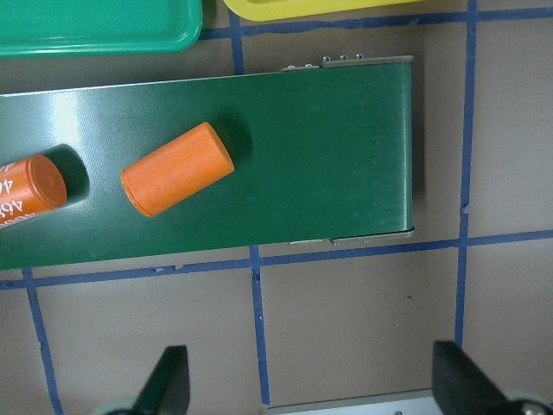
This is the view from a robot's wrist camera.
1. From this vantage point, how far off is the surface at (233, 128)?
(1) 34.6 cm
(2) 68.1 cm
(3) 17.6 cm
1
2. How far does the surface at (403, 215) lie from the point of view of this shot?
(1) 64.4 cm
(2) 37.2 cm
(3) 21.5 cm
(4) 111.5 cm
2
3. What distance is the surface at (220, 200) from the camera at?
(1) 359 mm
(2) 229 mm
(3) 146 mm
1
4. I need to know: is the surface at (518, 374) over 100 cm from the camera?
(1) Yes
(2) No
2
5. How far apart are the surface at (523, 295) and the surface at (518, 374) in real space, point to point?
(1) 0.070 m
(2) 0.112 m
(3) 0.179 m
2
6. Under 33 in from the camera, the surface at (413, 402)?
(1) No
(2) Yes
2
